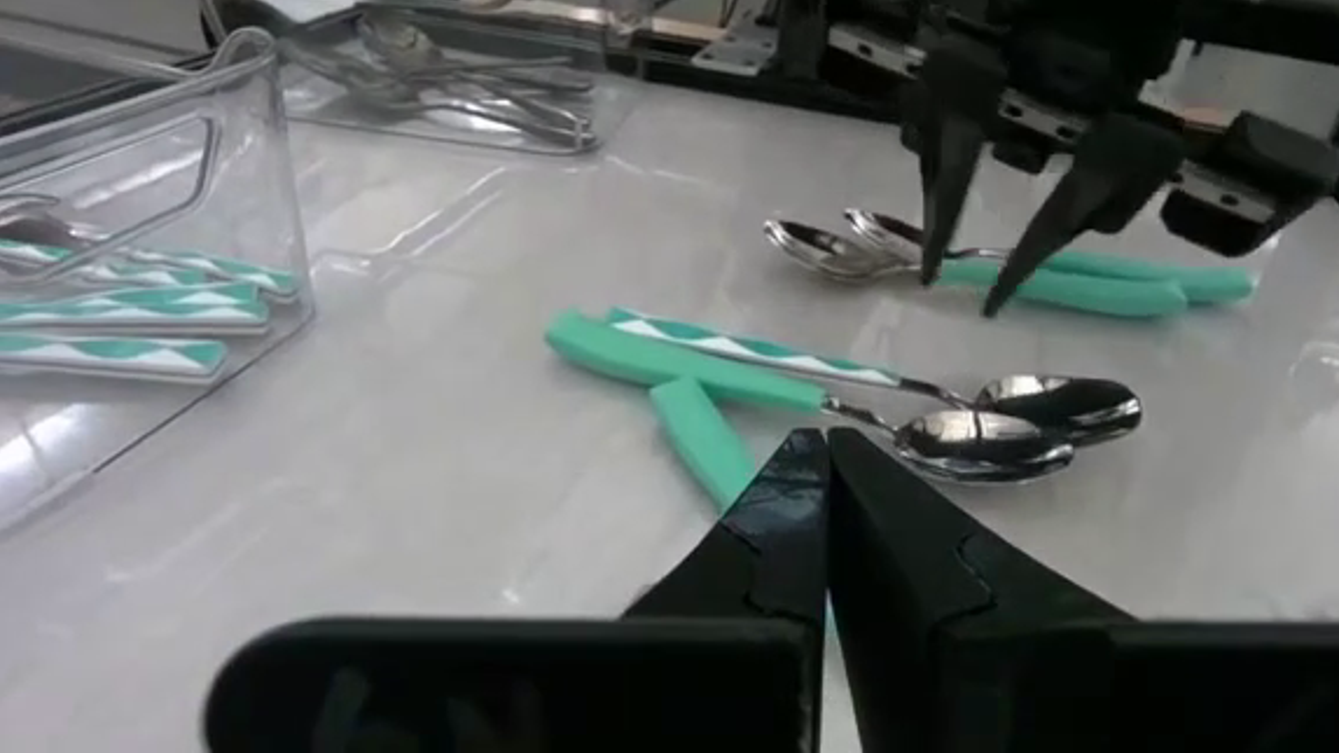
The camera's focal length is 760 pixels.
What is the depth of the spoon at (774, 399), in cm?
27.7
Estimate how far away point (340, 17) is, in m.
0.55
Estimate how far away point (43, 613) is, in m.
0.20
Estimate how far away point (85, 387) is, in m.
0.27
